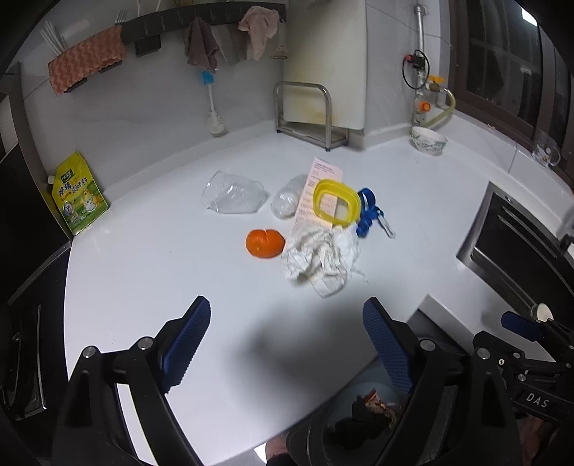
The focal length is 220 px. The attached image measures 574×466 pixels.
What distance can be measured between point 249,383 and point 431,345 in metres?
0.17

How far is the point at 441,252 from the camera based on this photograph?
0.892 feet

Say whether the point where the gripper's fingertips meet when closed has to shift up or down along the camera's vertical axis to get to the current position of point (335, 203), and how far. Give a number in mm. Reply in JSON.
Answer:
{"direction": "up", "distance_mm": 91}

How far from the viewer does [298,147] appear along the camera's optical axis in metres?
0.54

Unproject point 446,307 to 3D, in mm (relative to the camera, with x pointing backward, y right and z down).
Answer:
(-212, 198, 83)

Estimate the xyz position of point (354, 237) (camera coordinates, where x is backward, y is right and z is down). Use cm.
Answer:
(-27.6, 8.7, -0.3)

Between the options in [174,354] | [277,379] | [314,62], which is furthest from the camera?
[314,62]

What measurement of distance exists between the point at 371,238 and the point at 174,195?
38.7 centimetres

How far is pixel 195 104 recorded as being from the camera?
0.44 metres

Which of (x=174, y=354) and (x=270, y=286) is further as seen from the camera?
(x=270, y=286)

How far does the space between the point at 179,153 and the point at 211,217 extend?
0.28 metres

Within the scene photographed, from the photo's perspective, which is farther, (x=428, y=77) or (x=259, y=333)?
(x=428, y=77)

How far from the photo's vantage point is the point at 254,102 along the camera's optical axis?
21.10 inches

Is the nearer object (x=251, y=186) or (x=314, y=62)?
(x=251, y=186)

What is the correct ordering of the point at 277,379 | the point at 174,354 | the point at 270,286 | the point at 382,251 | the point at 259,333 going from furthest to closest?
the point at 382,251 → the point at 270,286 → the point at 259,333 → the point at 277,379 → the point at 174,354

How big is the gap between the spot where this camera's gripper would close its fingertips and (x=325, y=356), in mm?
109

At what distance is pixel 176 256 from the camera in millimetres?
296

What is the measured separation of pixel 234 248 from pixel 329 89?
1.348 feet

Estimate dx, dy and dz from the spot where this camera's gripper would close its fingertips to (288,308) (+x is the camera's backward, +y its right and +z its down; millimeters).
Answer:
(-104, 2, 40)

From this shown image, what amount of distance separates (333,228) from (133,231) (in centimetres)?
35.7

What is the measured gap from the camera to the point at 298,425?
0.15 meters

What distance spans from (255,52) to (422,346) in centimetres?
60.4

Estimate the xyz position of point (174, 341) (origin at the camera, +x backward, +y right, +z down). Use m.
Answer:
(-0.072, -0.044, 0.040)

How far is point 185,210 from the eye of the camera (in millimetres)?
373

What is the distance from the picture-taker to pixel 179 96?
40.4 centimetres

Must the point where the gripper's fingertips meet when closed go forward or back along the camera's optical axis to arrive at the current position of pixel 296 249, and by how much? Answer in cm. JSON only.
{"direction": "forward", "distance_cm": 8.9}

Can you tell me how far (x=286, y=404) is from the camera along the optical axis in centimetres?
16.1
